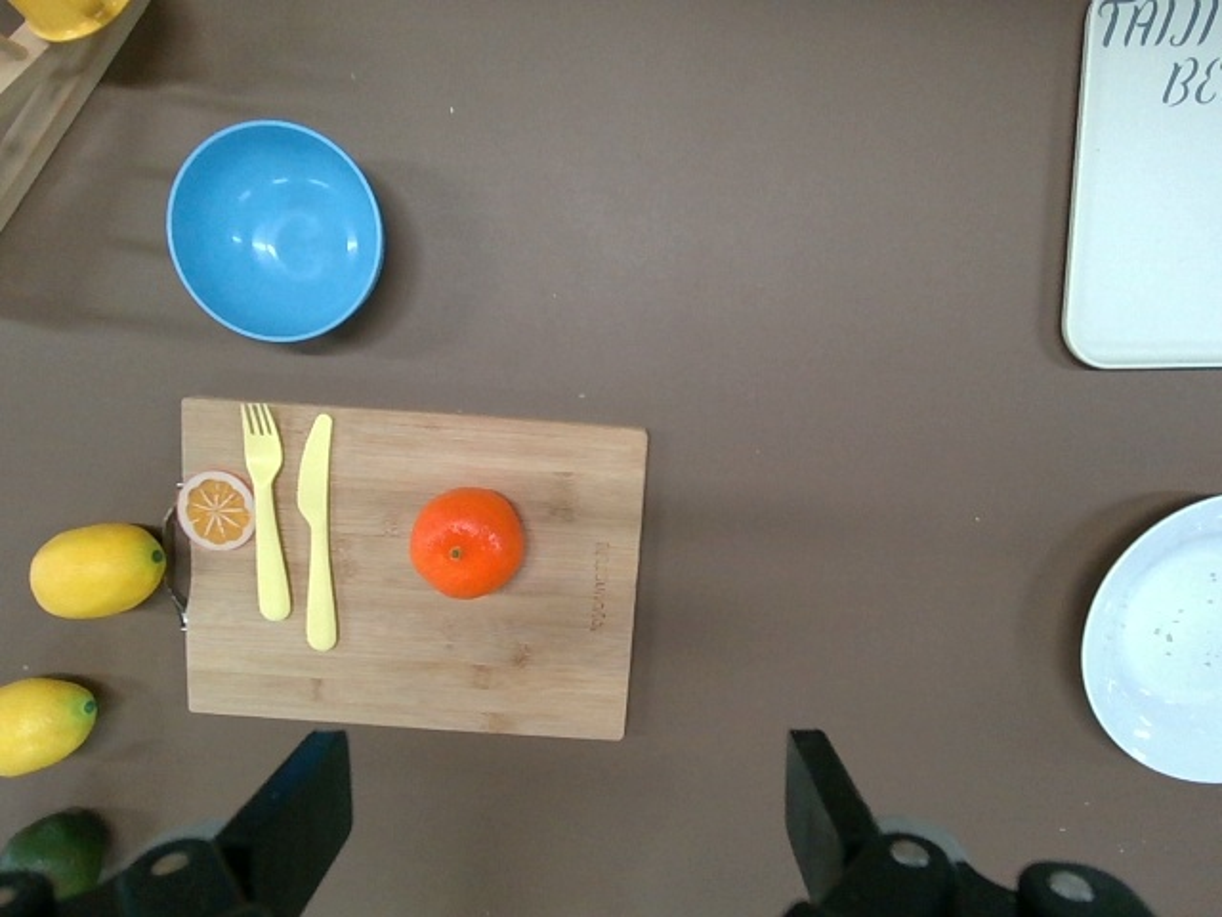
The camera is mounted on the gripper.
Lit by the same flash from equal distance, which of the orange at (468, 543) or the cutting board at (531, 658) would block more of the light? The cutting board
If each were laid down on its own shelf, which would need the longer shelf, the orange at (468, 543) or the cutting board at (531, 658)? The cutting board
